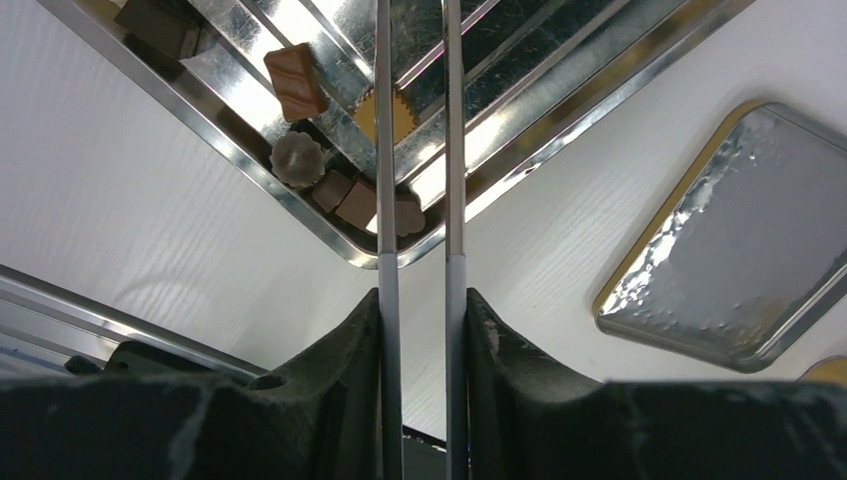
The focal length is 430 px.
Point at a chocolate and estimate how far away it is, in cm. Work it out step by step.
Location: (298, 90)
Endpoints: (274, 90), (314, 76)
Span in the image = √((314 − 274)² + (90 − 76)²) = 42 px
Real span ≈ 2.0 cm
Depth = focal length × real span / span in the image = 430 × 2.0 / 42 = 20.5 cm
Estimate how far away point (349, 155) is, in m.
0.25
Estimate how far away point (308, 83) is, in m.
0.21
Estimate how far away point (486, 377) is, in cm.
7.7
